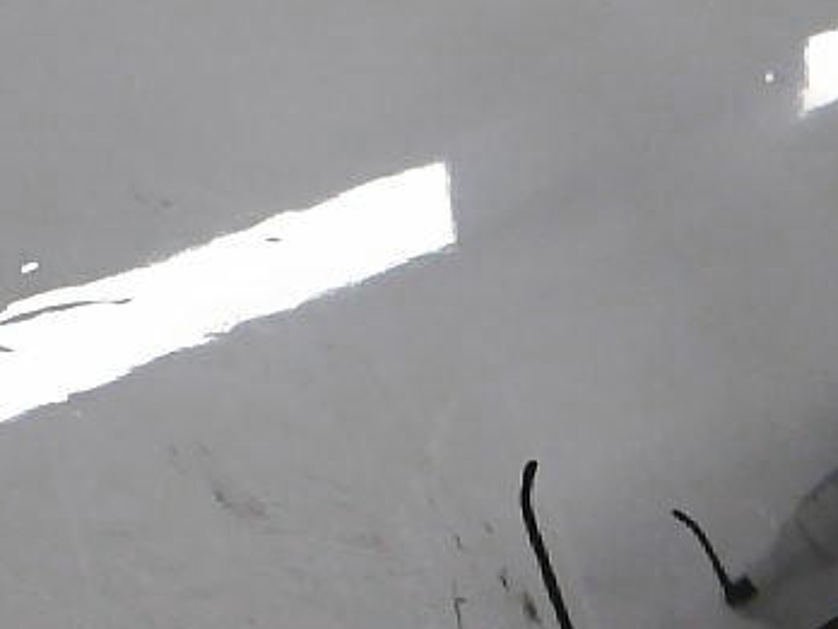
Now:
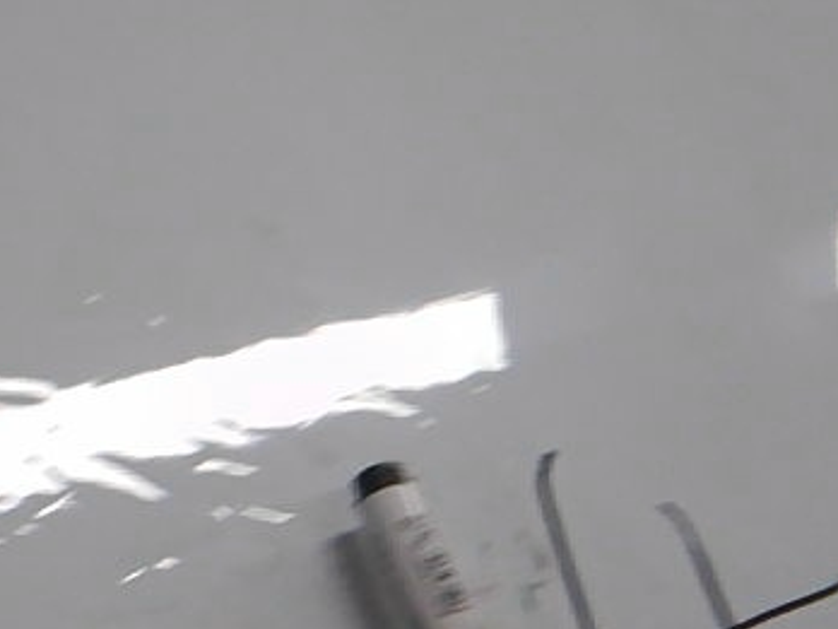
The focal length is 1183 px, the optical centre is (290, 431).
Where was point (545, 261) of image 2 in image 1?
[503, 213]
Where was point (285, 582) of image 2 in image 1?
out of view
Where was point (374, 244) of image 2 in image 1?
[288, 214]
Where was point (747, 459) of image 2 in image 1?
[766, 443]
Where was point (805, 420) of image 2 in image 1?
[830, 384]
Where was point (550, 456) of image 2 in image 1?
[531, 467]
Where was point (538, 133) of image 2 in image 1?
[482, 44]
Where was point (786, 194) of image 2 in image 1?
[786, 93]
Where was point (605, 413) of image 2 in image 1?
[592, 405]
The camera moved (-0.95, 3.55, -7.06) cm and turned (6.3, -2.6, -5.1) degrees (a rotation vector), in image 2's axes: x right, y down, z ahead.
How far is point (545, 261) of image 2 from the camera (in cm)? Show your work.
Match in image 1: (503, 213)
Lens distortion: small
With the camera's turn undone = (503, 213) rotated by (-6.3, 2.6, 5.1) degrees = (568, 366)
Disparity in y = 366 - 261 = 105 px
Pixels from centre = 366 - 431 = -65 px
Depth = (focal length × move down - pixels from centre × move ahead) / disparity = (1183 × 3.55 - (-65) × (-7.06)) / 105 = (4199.65 - 458.9) / 105 = 3740.75 / 105 = 35.6 cm
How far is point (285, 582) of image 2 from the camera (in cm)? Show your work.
Match in image 1: out of view, so can't triangulate
Depth by eye ≈ 29.2 cm
